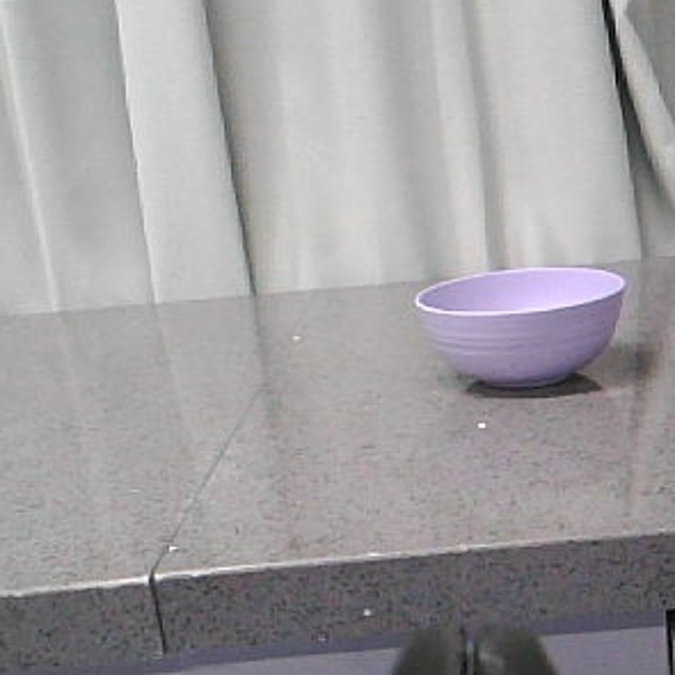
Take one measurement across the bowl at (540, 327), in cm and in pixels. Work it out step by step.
Real size: about 11.5 cm
Opposite edges: (426, 327), (614, 327)
Apparent size = 614 - 426 = 188 px
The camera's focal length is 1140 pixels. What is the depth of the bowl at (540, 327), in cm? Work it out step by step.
Distance from the camera = focal length * real size / apparent size = 1140 * 11.5 / 188 = 69.7 cm
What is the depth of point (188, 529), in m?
0.555
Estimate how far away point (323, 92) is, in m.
1.082
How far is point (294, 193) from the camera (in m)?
1.109
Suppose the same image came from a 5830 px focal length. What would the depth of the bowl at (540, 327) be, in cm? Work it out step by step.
Distance from the camera = focal length * real size / apparent size = 5830 * 11.5 / 188 = 356.6 cm
